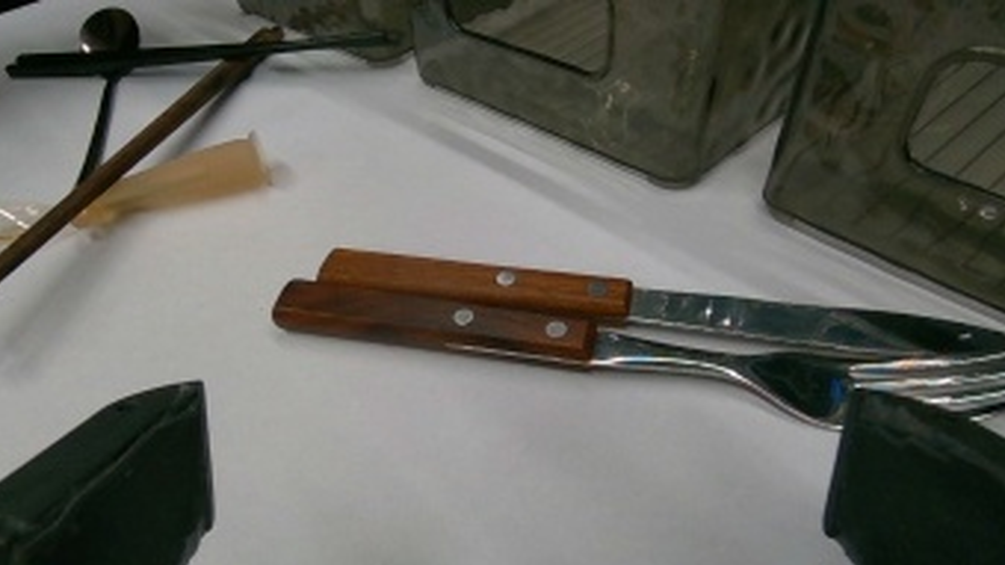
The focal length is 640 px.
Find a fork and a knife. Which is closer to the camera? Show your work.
Fork: at (979, 386), depth: about 15.2 cm
Knife: at (554, 291), depth: about 18.4 cm
Compare the depths: 15.2 < 18.4
Answer: fork
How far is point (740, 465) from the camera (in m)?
0.152
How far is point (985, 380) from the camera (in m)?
0.152
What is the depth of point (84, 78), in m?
0.356
